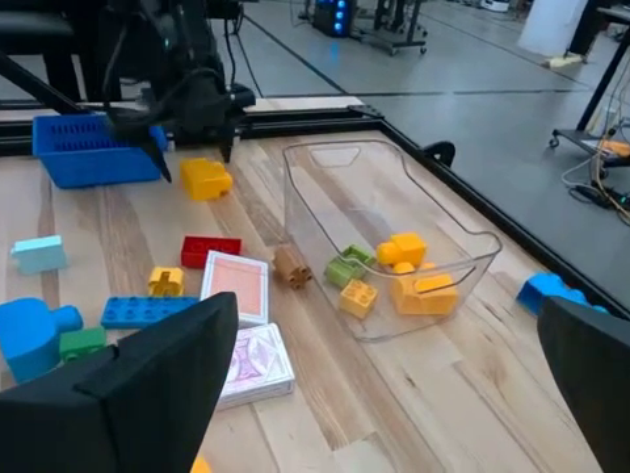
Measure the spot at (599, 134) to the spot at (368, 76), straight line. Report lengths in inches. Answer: 82.1 inches.
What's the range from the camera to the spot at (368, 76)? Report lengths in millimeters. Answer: 4065 millimeters.
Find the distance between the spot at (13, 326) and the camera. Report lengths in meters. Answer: 0.371 meters.
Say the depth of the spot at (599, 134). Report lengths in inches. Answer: 130.2 inches.
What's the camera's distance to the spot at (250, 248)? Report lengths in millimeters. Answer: 537 millimeters.
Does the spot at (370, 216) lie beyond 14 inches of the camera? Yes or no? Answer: Yes.
